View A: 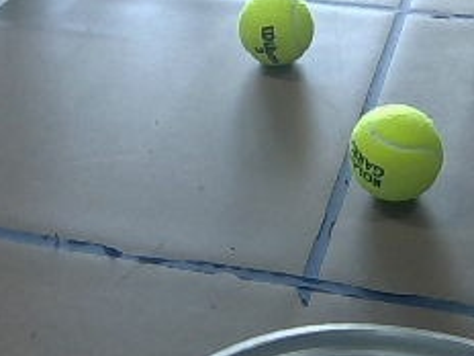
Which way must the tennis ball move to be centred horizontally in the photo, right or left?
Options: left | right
left
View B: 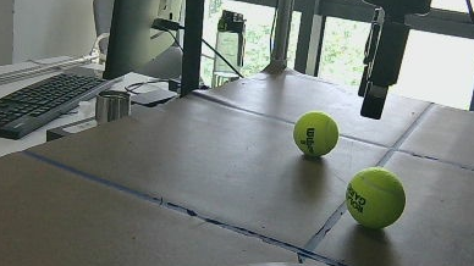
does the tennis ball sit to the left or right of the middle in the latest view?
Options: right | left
right
